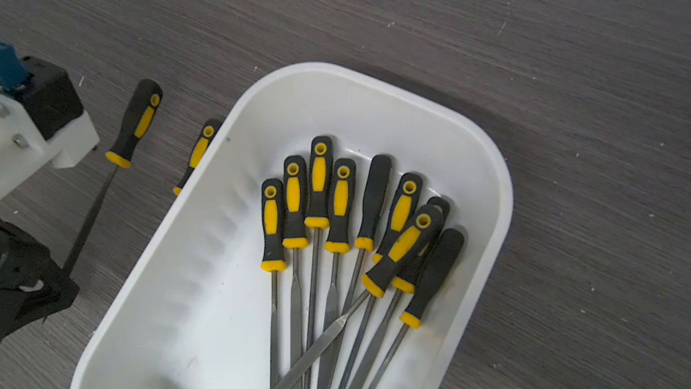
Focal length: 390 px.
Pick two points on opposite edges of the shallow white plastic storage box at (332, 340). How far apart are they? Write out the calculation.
Physical span ≈ 16.4 cm
Endpoints: (142, 254), (437, 388)
Span in the image = √((437 − 142)² + (388 − 254)²) = 324 px
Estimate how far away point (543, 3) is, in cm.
28.8
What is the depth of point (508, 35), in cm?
28.6
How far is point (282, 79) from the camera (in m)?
0.235
